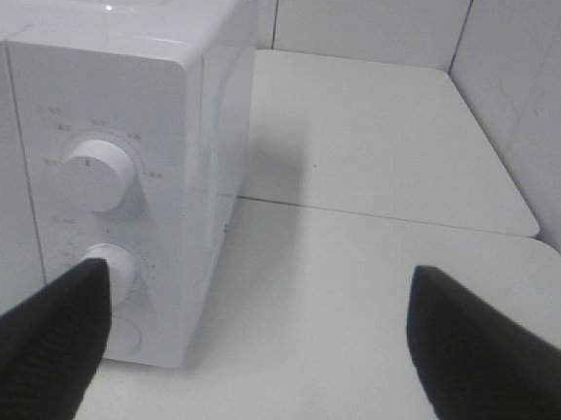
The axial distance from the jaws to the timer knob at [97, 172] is 6 inches.
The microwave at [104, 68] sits 7 inches from the gripper's fingertips.
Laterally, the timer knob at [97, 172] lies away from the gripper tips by 3 inches left.
